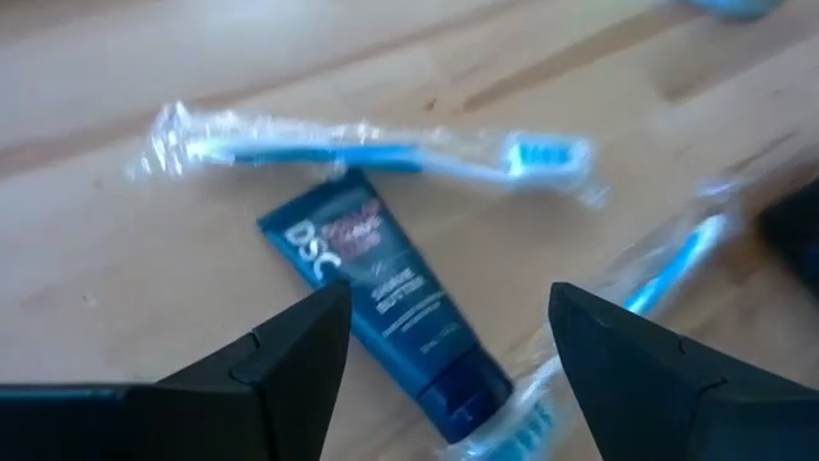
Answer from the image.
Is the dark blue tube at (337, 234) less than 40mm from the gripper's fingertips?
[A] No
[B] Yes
[A] No
